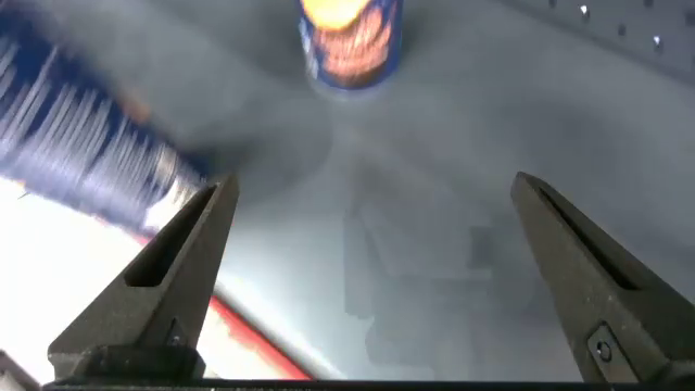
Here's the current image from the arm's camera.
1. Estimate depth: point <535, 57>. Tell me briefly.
Point <535, 57> sits 25.1 cm from the camera.
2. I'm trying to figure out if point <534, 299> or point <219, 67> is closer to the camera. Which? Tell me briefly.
Point <534, 299> and point <219, 67> differ in depth, and the closer of them is point <534, 299>.
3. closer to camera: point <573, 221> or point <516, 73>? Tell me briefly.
Comparing how far point <573, 221> and point <516, 73> are from the camera, the nearer is point <573, 221>.
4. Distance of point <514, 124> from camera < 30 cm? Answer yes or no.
yes
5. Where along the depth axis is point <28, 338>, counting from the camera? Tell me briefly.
From the viewpoint of this photo, point <28, 338> is 22.1 cm away.
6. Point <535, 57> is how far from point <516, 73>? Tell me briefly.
Between point <516, 73> and point <535, 57>, the distance is 2.1 cm.
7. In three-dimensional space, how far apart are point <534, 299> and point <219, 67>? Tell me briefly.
The segment joining point <534, 299> and point <219, 67> has a length of 25.8 cm.
